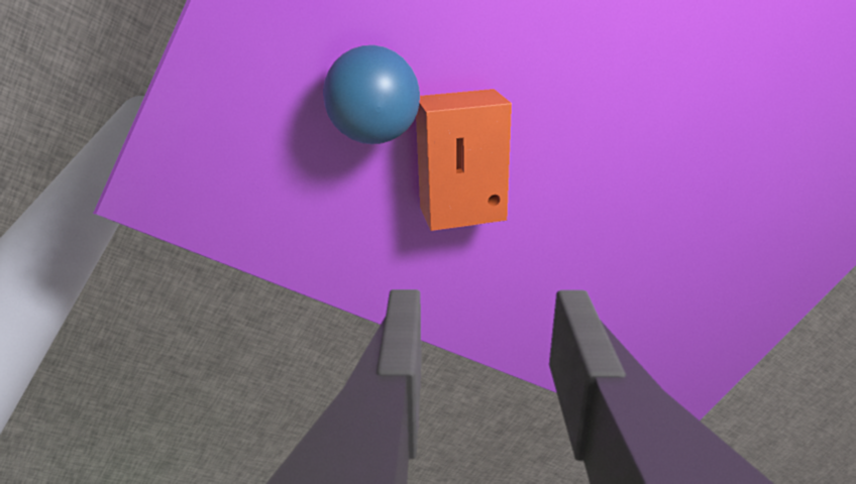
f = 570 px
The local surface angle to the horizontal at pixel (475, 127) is 0°.
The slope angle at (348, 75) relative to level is 51°.
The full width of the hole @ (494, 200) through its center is 0.9 centimetres.
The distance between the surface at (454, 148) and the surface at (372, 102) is 6.7 centimetres.
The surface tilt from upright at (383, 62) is 34°.
